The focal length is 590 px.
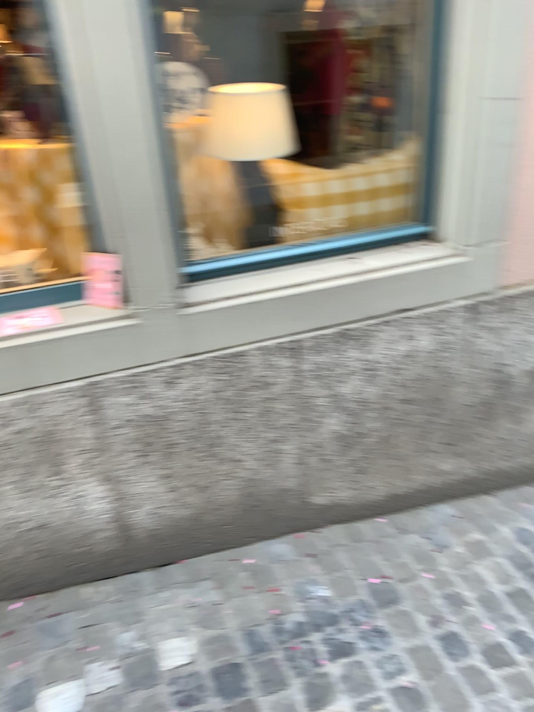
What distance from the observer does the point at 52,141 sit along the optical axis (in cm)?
180

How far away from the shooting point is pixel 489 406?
7.08ft

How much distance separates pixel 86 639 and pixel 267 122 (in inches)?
63.0

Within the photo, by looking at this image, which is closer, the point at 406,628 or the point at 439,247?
the point at 406,628

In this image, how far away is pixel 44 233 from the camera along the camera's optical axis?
1910 mm

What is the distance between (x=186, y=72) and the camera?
7.02 feet

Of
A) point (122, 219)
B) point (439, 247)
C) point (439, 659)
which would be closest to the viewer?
point (122, 219)

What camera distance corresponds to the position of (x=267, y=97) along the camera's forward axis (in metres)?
1.73

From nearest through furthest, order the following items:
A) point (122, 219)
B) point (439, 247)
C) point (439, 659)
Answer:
point (122, 219) → point (439, 659) → point (439, 247)

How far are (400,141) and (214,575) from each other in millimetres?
1588

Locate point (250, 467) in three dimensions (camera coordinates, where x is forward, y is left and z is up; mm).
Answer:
(1939, 51, -392)

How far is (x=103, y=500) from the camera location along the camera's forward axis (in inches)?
71.5

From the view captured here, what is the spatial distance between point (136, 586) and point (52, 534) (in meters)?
0.32

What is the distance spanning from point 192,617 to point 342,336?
975 mm

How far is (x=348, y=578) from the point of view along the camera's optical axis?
6.36 ft

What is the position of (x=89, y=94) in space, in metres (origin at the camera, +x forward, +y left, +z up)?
(1.43, 0.43, 0.62)

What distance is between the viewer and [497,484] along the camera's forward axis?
2.35 meters

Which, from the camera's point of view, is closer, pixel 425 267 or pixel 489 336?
pixel 425 267

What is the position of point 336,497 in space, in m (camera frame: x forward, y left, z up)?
(2.11, -0.25, -0.54)

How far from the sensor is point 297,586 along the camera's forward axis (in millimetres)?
1910

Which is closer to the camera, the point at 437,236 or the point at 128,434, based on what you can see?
the point at 128,434

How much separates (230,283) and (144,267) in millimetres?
275

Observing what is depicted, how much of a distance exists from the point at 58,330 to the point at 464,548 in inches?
61.0
